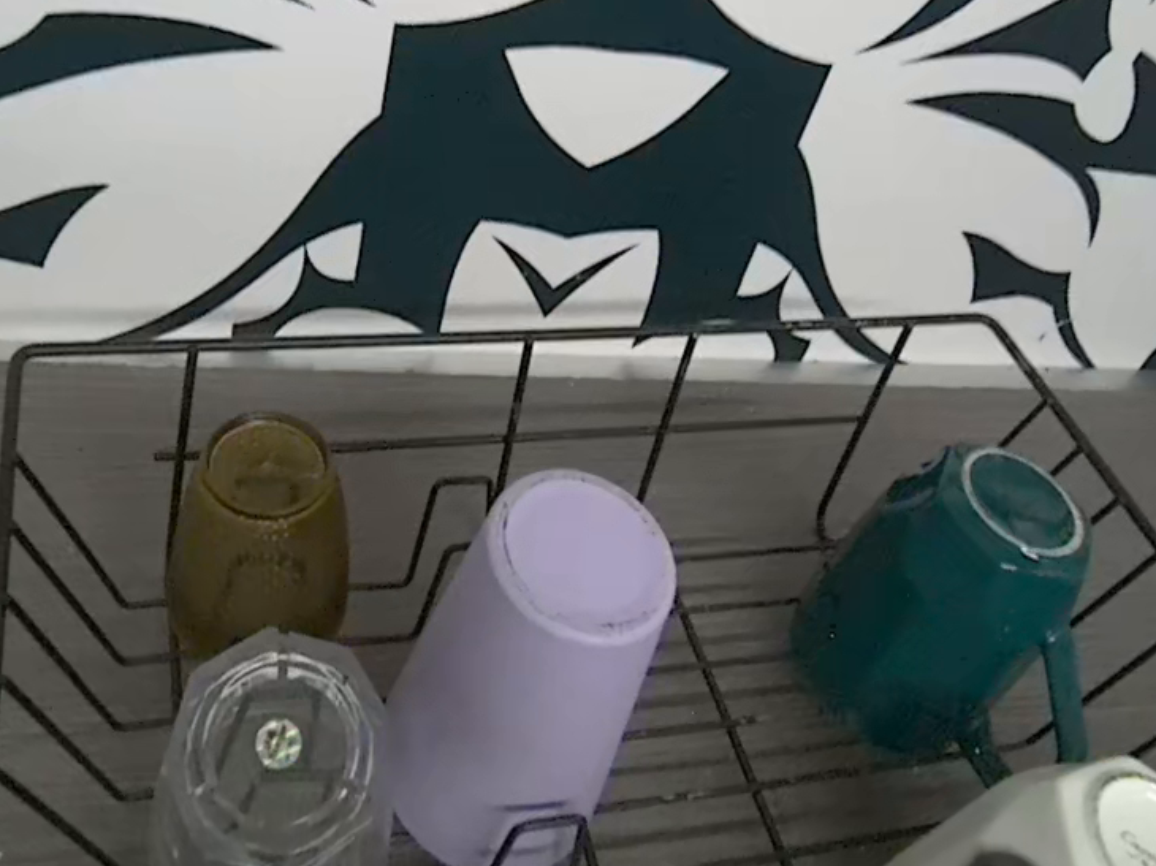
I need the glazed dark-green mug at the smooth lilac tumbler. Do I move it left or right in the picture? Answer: left
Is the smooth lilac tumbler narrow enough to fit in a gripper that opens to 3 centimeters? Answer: no
